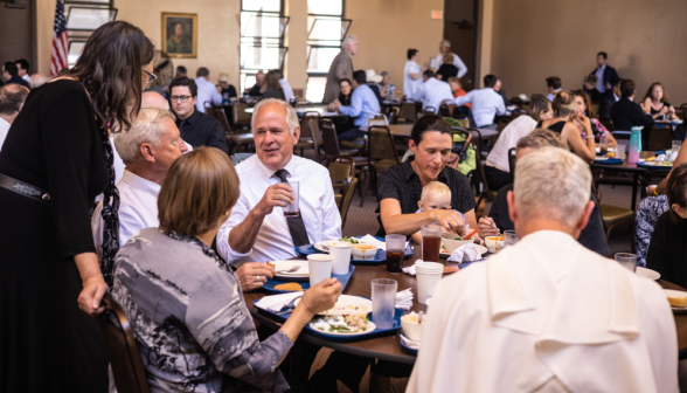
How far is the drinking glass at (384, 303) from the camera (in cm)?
163.3
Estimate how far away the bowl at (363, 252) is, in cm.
224.6
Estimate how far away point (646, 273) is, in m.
2.100
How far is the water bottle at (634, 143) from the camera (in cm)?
527.3
